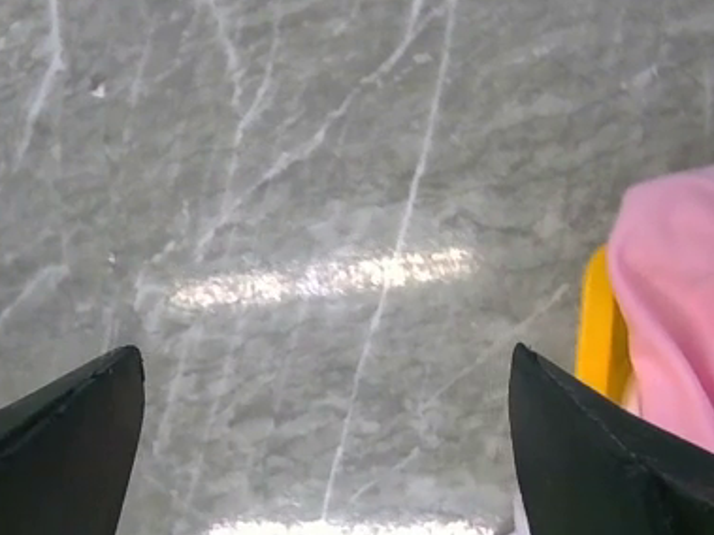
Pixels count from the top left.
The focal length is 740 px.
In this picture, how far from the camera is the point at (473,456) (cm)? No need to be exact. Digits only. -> 35
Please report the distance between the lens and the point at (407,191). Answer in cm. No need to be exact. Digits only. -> 37
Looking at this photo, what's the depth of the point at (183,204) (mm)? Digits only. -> 420
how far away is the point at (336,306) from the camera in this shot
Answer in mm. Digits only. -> 382
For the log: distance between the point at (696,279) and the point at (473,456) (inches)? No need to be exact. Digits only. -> 5
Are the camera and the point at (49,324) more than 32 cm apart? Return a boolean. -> True
